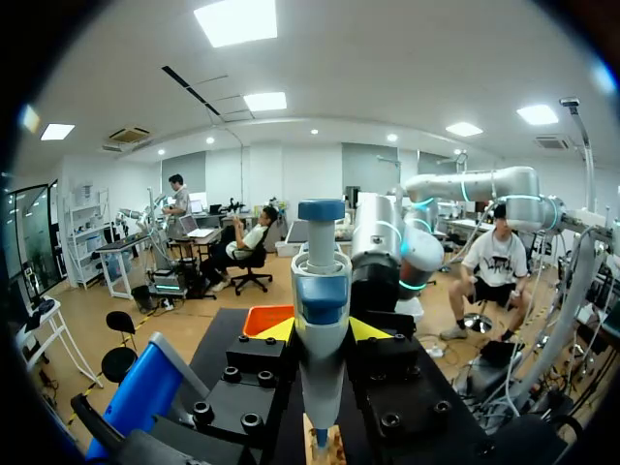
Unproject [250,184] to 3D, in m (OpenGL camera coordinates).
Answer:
(-1.753, 1.457, -4.861)

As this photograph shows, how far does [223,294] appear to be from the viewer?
230.8 centimetres

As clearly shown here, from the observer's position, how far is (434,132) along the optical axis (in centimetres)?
354.9

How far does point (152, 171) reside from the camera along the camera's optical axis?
4274mm

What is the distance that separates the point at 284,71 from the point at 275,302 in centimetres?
268.2

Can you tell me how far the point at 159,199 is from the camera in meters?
2.476

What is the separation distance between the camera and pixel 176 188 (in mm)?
2341

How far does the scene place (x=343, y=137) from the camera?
452.3 cm

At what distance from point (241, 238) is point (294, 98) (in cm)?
219.3

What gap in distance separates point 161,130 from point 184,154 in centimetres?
214.8

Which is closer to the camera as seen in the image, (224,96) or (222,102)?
(224,96)

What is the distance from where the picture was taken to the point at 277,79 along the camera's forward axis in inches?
74.80

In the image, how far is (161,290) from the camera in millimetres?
2006

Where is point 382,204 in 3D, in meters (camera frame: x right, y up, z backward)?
(0.134, 0.080, -0.424)

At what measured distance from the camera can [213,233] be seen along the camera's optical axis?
2.342 m

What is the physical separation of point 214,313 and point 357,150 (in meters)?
5.119

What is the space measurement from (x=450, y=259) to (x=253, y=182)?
4833 millimetres

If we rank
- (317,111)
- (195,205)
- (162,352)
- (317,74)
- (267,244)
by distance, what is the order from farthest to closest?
(195,205), (267,244), (317,111), (317,74), (162,352)

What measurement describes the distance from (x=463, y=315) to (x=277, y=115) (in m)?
4.022

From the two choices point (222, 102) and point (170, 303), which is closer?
point (170, 303)

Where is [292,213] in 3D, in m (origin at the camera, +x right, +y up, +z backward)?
(-0.718, 0.740, -5.283)

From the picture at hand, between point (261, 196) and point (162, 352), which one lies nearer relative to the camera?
point (162, 352)

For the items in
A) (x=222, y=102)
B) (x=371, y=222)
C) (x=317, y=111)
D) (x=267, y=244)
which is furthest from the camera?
(x=267, y=244)
